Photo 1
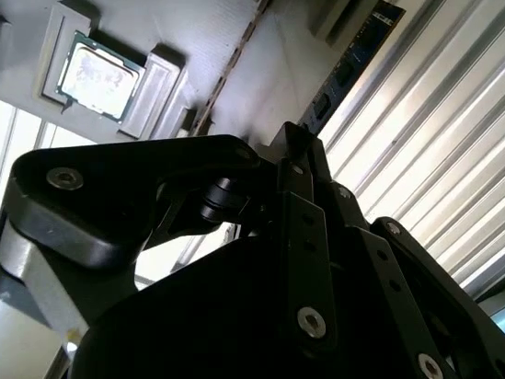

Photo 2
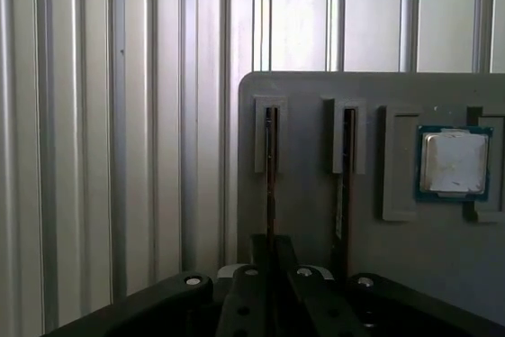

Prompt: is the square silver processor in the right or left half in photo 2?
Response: Right.

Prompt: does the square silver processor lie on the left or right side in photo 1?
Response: Left.

